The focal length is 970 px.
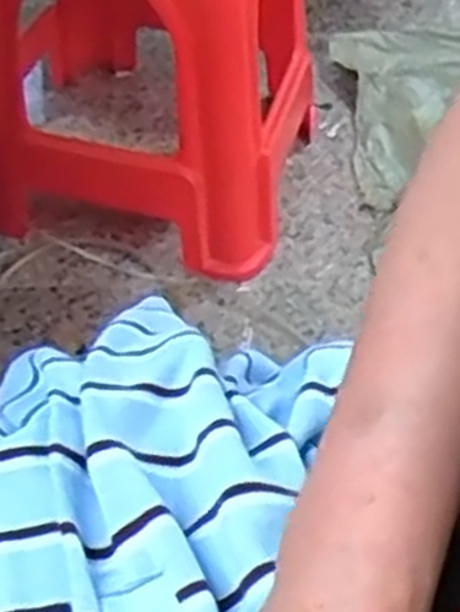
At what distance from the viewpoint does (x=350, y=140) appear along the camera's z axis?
1.583 meters

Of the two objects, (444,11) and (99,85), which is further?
(444,11)

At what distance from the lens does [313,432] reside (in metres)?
0.394

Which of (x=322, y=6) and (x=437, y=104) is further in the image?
(x=322, y=6)

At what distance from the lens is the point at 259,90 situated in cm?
126.6

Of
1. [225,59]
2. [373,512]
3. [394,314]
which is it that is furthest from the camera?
[225,59]

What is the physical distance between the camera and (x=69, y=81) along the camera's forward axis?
5.513ft

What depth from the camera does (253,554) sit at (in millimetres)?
335

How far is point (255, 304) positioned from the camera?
4.330ft

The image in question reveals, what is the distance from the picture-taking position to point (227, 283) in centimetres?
134.7

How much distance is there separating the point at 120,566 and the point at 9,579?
0.050m

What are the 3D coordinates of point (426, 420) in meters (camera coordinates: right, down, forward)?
(0.056, 0.033, 0.275)

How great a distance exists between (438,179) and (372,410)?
3.43 inches

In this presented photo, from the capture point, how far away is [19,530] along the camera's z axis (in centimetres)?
38.6

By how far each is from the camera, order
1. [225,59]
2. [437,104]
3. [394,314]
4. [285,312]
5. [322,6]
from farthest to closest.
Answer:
[322,6] → [437,104] → [285,312] → [225,59] → [394,314]

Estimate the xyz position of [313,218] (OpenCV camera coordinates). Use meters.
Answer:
(0.125, -0.131, 1.445)

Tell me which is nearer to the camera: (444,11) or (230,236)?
(230,236)

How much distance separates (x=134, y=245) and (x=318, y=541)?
115.0cm

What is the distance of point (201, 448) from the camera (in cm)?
38.1

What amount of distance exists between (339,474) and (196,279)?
1.098 m

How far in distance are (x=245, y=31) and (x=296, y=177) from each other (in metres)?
0.360

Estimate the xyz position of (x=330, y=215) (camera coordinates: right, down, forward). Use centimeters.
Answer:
(15.2, -13.7, 144.9)

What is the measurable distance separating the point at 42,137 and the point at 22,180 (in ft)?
0.254
